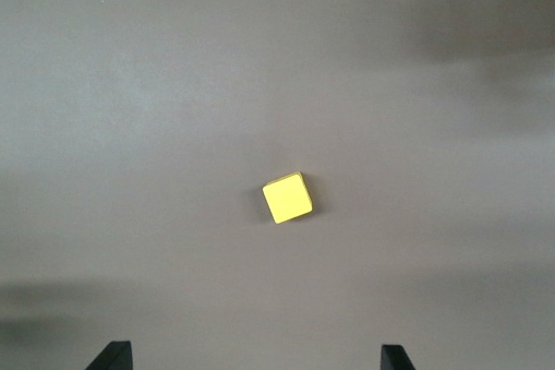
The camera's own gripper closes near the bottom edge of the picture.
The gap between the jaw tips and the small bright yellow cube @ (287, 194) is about 36.9 centimetres.
